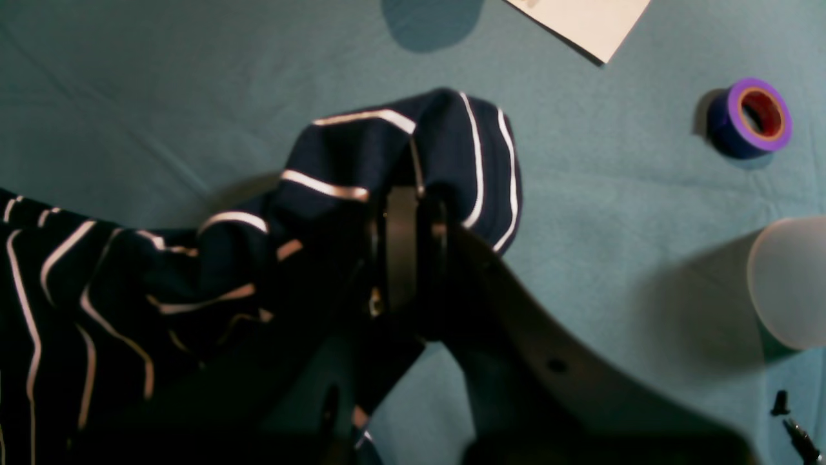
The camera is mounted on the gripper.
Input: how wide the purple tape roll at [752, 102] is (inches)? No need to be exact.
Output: 2 inches
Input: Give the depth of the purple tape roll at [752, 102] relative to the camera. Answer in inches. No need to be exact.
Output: 9 inches
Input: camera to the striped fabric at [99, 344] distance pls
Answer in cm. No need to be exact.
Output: 16 centimetres
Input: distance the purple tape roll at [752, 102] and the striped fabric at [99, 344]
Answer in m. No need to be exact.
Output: 0.40 metres
